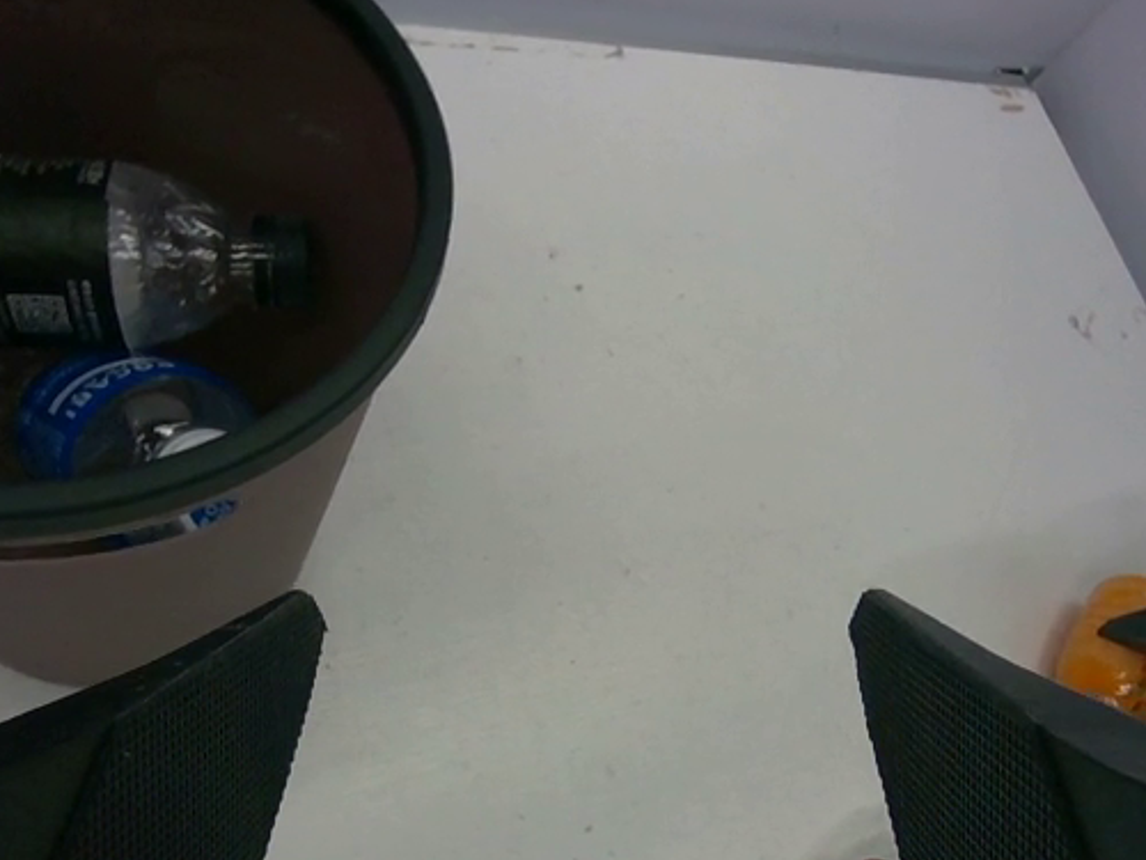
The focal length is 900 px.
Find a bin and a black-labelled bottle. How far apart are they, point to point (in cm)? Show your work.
Bin: at (246, 72), depth ≈ 27.1 cm
Black-labelled bottle: at (1, 248), depth ≈ 25.7 cm
Difference across the image ≈ 8.8 cm
Depth difference = 27.1 - 25.7 = 1.4 cm
Total distance = √(difference across the image² + depth difference²) = √(8.8² + 1.4²) = 8.9 cm
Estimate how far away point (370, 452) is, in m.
0.458
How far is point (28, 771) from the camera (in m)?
0.077
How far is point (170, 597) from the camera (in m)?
0.271
